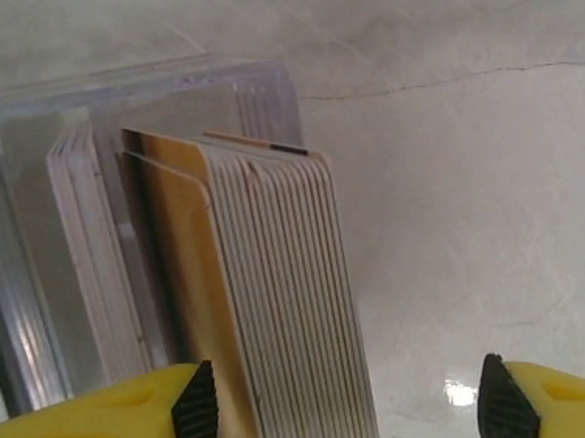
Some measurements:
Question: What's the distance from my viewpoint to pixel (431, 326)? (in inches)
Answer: ~6.8 inches

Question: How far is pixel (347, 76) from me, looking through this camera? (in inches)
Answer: ~6.0 inches

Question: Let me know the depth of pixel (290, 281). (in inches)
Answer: ~3.5 inches

